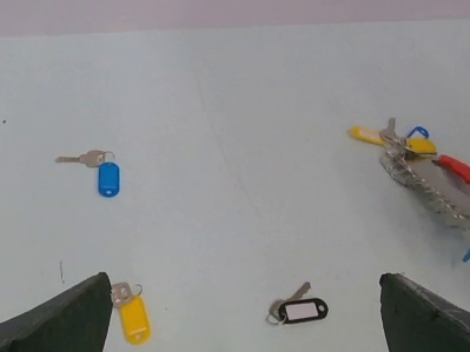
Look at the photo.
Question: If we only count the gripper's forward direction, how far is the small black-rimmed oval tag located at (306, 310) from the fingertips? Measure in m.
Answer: 0.138 m.

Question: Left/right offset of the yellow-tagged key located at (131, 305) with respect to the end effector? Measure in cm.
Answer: Around 10.4 cm to the left.

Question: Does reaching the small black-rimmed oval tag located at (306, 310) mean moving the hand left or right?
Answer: right

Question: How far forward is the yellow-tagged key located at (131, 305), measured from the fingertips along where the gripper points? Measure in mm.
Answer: Around 131 mm to go.

